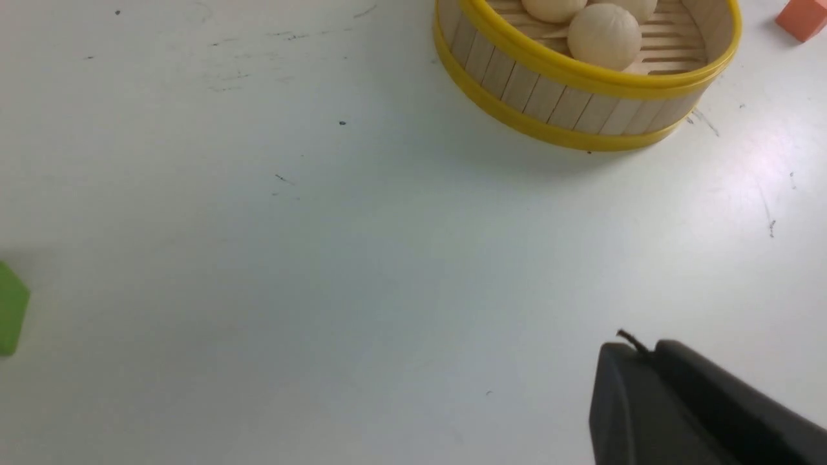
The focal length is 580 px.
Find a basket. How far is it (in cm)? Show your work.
Location: (586, 107)
Endpoints: (450, 75), (717, 75)
Size in the image = 717 - 450 = 267 px
Actual size: about 18.3 cm
Distance = focal length * actual size / size in the image = 580 * 18.3 / 267 = 39.8 cm
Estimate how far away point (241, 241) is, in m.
0.33
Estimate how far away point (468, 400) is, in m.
0.31
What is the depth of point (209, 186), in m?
0.35
